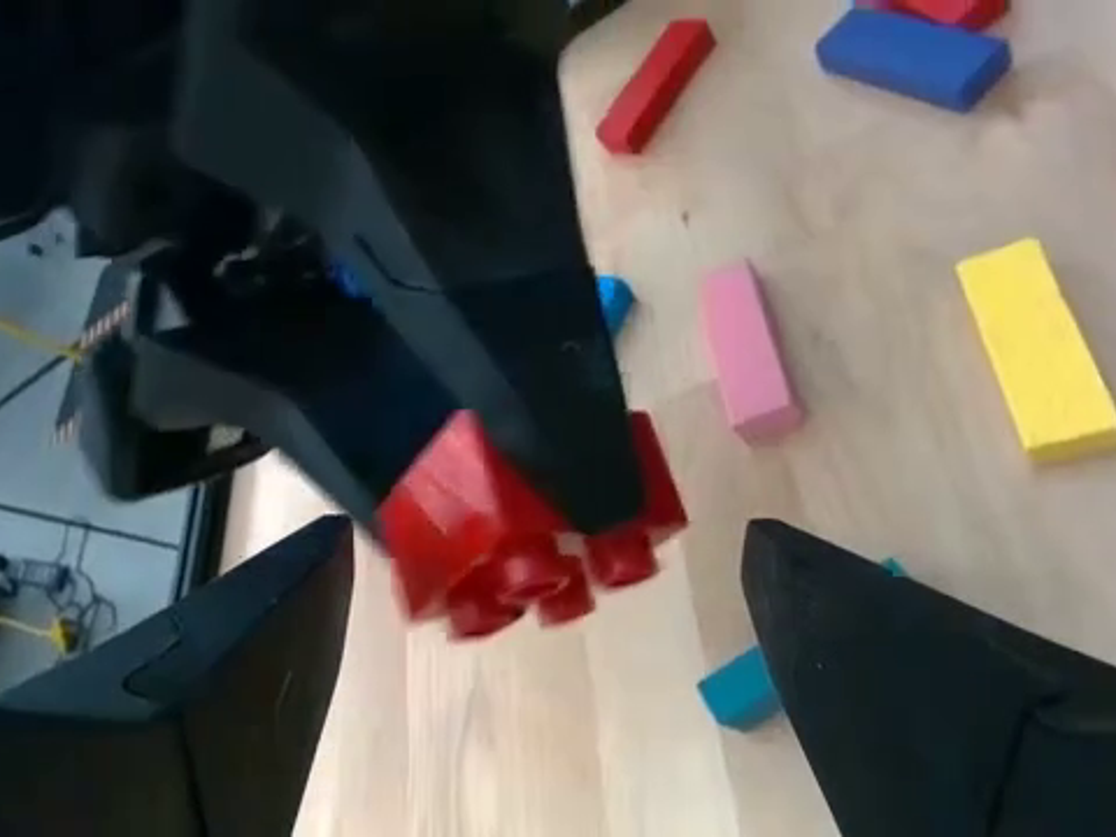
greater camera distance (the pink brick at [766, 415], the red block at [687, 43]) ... the red block
